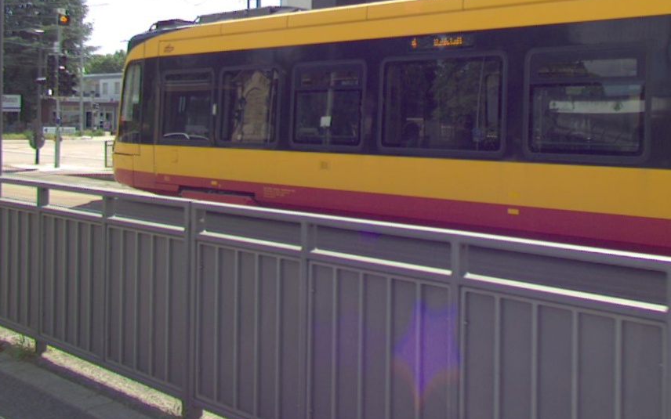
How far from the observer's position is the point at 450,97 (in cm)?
1224

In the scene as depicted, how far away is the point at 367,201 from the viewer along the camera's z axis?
1092 cm

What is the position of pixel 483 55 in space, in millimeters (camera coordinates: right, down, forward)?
(1855, -1861, 9573)

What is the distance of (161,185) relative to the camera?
14.4 meters

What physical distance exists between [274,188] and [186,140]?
8.16 ft

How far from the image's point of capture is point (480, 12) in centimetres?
944

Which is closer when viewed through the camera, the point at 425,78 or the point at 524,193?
the point at 524,193

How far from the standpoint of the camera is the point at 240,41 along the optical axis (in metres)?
12.7

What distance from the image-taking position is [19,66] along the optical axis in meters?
79.8

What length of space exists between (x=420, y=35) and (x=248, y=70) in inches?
135

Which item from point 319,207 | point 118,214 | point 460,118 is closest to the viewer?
point 319,207

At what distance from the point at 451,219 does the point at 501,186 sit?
2.86ft

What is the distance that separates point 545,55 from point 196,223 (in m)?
6.22

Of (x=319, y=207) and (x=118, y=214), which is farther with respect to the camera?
(x=118, y=214)

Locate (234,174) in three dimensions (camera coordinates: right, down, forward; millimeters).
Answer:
(-1626, -566, 12903)

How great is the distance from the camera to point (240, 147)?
1290cm

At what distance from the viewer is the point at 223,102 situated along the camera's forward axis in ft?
43.2

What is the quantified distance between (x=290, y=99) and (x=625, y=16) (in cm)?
534

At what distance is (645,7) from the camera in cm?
801

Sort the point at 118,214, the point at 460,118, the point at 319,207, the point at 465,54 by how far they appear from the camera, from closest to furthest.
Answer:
the point at 465,54 < the point at 319,207 < the point at 460,118 < the point at 118,214

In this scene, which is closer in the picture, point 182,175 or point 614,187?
point 614,187

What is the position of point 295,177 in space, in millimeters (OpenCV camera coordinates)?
(-597, -485, 11902)

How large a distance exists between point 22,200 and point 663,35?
1291 centimetres
